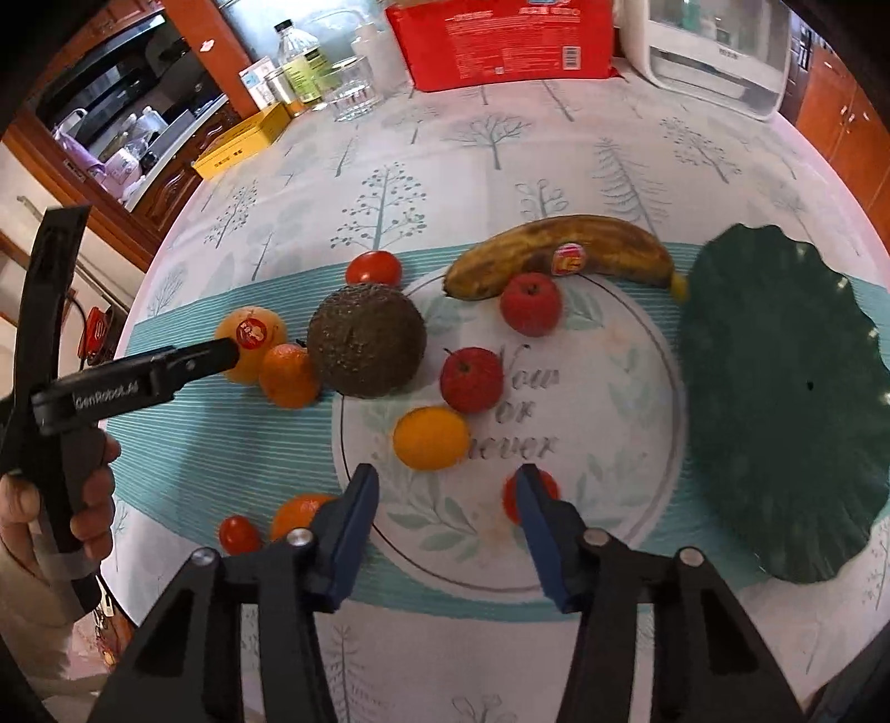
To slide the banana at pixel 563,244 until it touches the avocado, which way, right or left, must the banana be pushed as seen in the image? Left
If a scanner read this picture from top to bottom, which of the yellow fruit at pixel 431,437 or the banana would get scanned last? The yellow fruit
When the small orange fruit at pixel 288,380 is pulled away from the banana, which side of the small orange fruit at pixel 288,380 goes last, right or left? Right
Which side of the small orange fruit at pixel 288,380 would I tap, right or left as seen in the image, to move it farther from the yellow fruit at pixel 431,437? Right
